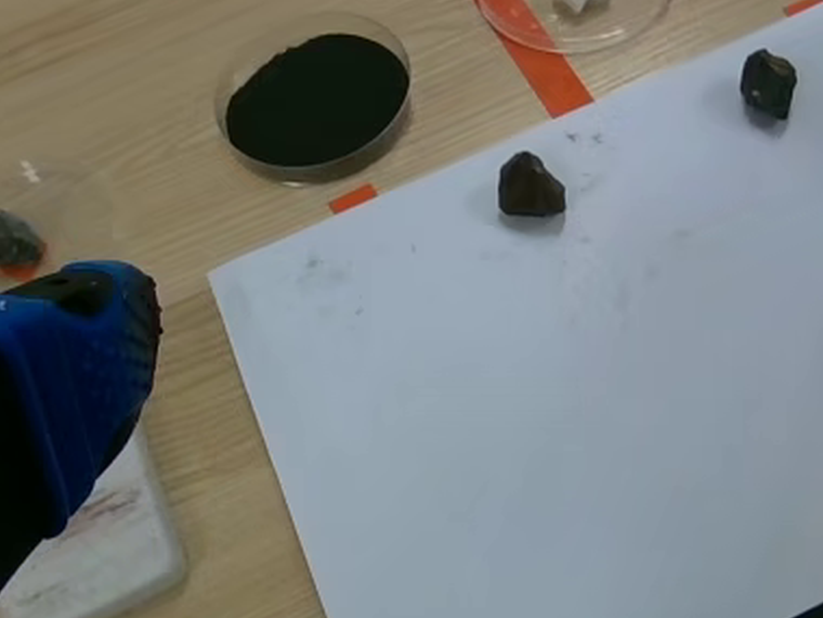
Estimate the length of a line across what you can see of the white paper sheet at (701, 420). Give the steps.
Physical size ≈ 21.1 cm
Opposite edges: (567, 118), (788, 617)
Size in the image = √((788 − 567)² + (617 − 118)²) = 546 px
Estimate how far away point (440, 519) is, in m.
0.295
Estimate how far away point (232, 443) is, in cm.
31.8
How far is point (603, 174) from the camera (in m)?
0.351
